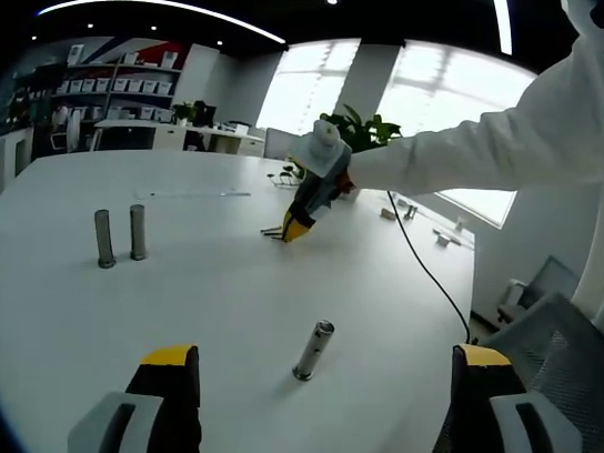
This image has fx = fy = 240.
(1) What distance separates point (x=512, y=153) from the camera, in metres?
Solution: The camera is 0.201 metres from point (x=512, y=153).
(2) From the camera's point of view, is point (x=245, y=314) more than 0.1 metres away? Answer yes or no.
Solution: yes
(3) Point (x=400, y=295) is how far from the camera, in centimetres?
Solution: Its depth is about 34.4 centimetres.
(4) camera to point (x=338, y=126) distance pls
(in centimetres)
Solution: Point (x=338, y=126) sits about 81.3 centimetres away.
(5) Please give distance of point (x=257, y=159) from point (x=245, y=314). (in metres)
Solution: Approximately 1.101 metres.
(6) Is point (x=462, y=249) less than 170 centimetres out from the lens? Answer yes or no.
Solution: yes
